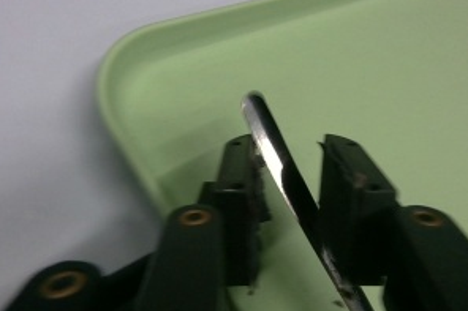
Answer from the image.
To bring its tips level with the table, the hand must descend 18 mm.
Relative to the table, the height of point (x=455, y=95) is 0 mm.
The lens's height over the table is 111 mm.
